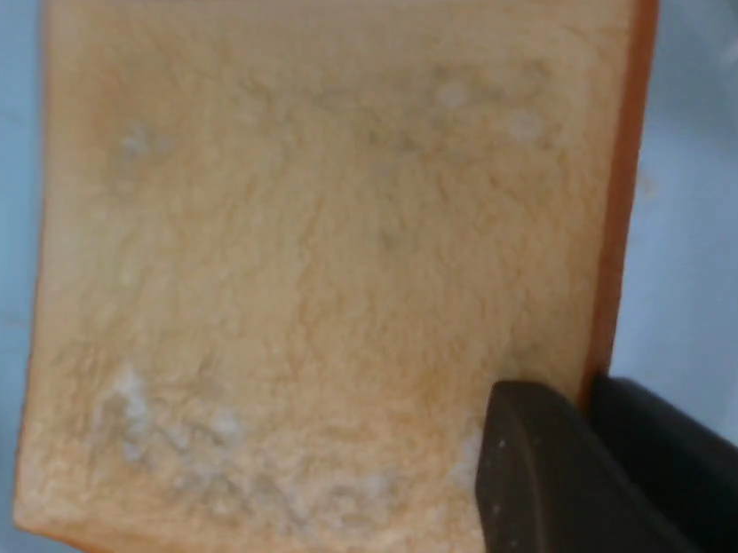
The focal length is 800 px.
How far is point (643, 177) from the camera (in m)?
0.185
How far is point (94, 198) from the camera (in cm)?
12.7
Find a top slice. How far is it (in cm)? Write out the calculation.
Position in the image: (343, 156)
Opposite edges: (41, 257), (622, 257)
Apparent span = 622 - 41 = 581 px
True span ≈ 8.6 cm
Distance from the camera = focal length · true span / apparent span = 800 · 8.6 / 581 = 11.8 cm
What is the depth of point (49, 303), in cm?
12.8
